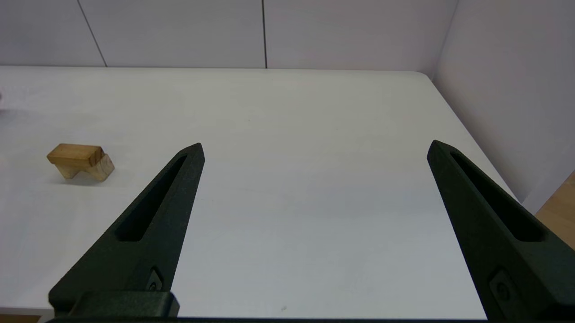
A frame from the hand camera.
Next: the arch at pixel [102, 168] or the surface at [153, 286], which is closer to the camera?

The surface at [153, 286].

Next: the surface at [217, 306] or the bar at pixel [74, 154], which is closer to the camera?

The surface at [217, 306].

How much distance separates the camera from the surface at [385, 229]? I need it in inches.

13.1 in.

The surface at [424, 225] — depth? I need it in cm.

33.5 cm.

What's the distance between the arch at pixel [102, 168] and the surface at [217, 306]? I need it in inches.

10.1 in.

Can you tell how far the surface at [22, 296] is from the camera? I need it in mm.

274 mm.

